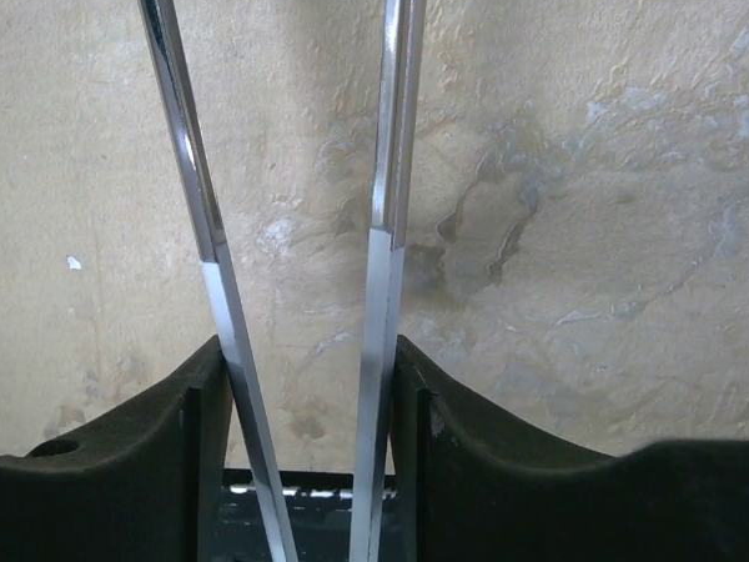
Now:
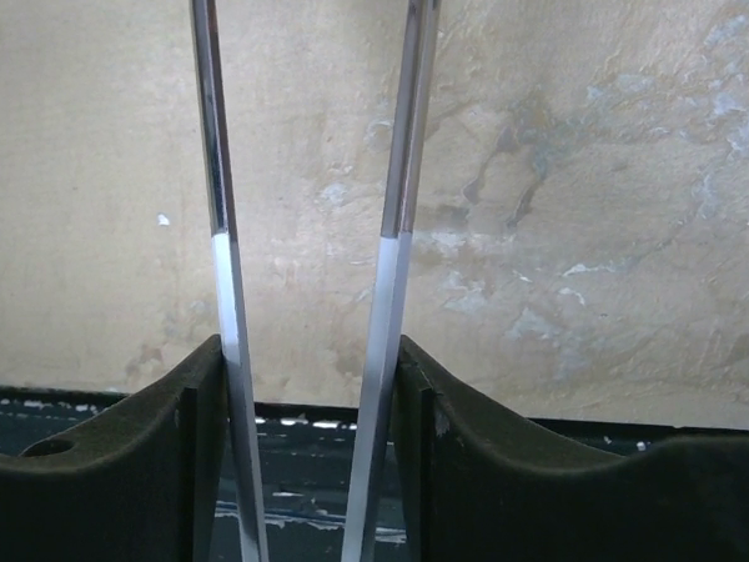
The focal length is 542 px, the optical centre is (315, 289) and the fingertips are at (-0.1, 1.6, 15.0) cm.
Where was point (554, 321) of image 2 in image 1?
[545, 375]
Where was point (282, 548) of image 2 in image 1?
out of view
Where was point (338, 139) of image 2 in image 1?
[284, 166]
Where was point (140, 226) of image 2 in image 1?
[46, 270]
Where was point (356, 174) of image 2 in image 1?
[306, 208]
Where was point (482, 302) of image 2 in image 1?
[461, 355]
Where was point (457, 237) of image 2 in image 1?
[431, 282]
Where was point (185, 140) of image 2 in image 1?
[93, 167]
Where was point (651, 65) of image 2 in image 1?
[664, 77]
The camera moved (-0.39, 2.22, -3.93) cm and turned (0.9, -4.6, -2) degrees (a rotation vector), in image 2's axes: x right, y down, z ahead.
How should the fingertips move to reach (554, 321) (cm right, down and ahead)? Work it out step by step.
In image 1: (545, 375)
Lens distortion: small
Corrected for the turn = (545, 375) rotated by (-0.9, 4.6, 2) degrees = (596, 396)
Shift in y = 396 - 321 = 75 px
Pixels from centre = 396 - 289 = 107 px
Depth = (focal length × move down - pixels from centre × move ahead) / shift = (542 × 2.22 - 107 × (-3.93)) / 75 = (1203.24 - (-420.51)) / 75 = 1623.75 / 75 = 21.6 cm
Right of the camera = (x - centre x) × depth / focal length = (554 - 315) × 21.6 / 542 = 9.5 cm
Down from the camera = (y - centre y) × depth / focal length = (321 - 289) × 21.6 / 542 = 1.3 cm
From the fingertips = (right, down, depth) - fingertips = (9.5, 1.3, 21.6) - (-0.1, 1.6, 15.0) = (9.6, -0.3, 6.6) cm
If I closed now, would that point be between the fingertips? no
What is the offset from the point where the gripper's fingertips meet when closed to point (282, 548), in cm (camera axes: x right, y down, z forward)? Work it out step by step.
In image 1: out of view, so can't triangulate
Estimated depth ≈ 29.9 cm
Right of the camera = (x - centre x) × depth / focal length = (282 - 315) × 29.9 / 542 = -1.8 cm
Down from the camera = (y - centre y) × depth / focal length = (548 - 289) × 29.9 / 542 = 14.3 cm
From the fingertips = (right, down, depth) - fingertips = (-1.8, 14.3, 29.9) - (-0.1, 1.6, 15.0) = (-1.7, 12.7, 14.9) cm
If I closed now, would that point be between the fingertips? no
